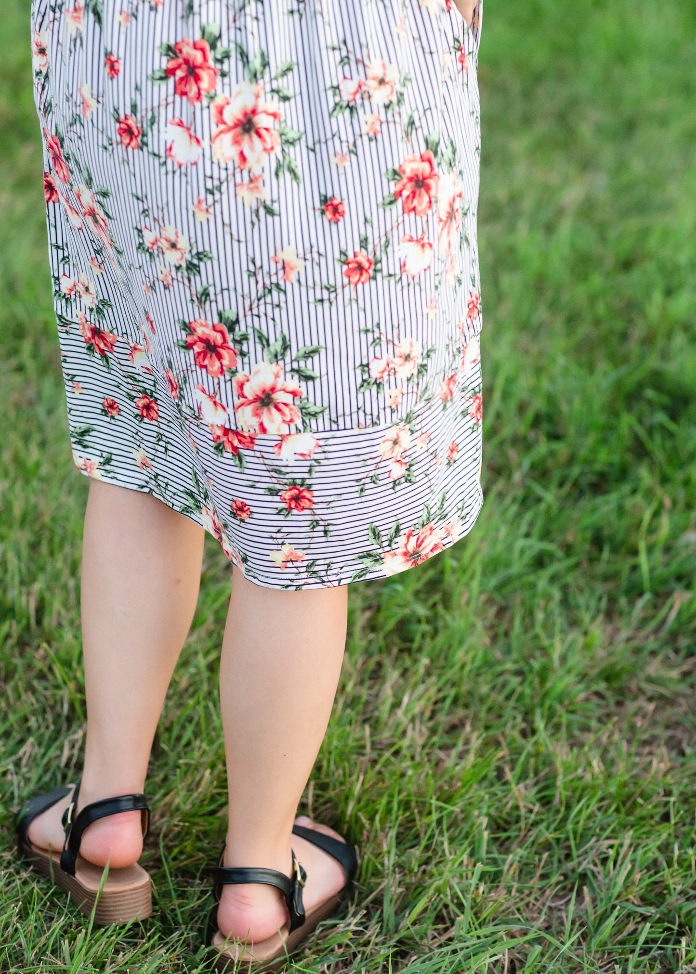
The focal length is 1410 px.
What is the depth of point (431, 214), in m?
1.063
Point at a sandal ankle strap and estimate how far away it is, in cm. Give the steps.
Position in the image: (92, 817)
Edge pixels: (60, 853), (143, 795)
Apparent size = sqrt((143 - 60)**2 + (853 - 795)**2) = 101 px
Actual size ~ 9.3 cm
Depth = focal length * actual size / apparent size = 1410 * 9.3 / 101 = 129.8 cm
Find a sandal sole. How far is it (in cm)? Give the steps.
Position in the image: (90, 895)
Edge pixels: (18, 850), (151, 909)
Apparent size = sqrt((151 - 18)**2 + (909 - 850)**2) = 145 px
Actual size ~ 13.4 cm
Depth = focal length * actual size / apparent size = 1410 * 13.4 / 145 = 130.3 cm
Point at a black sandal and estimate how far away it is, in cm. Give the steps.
Position in the image: (82, 872)
Edge pixels: (36, 796), (142, 918)
Apparent size = sqrt((142 - 36)**2 + (918 - 796)**2) = 162 px
Actual size ~ 14.9 cm
Depth = focal length * actual size / apparent size = 1410 * 14.9 / 162 = 129.7 cm
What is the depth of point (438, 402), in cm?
114.1
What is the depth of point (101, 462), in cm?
123.7
